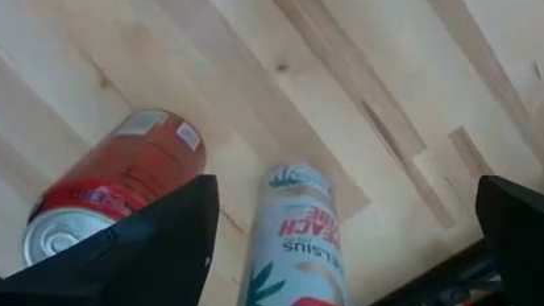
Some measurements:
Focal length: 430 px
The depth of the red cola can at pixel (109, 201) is 20.4 centimetres.
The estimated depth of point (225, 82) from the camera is 29.3 centimetres.
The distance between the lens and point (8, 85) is 30.6 centimetres.
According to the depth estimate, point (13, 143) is 32.3 centimetres from the camera.
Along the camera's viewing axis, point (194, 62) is 28.9 centimetres out.
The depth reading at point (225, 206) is 33.3 centimetres.
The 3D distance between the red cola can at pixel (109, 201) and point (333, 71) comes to 15.9 centimetres.
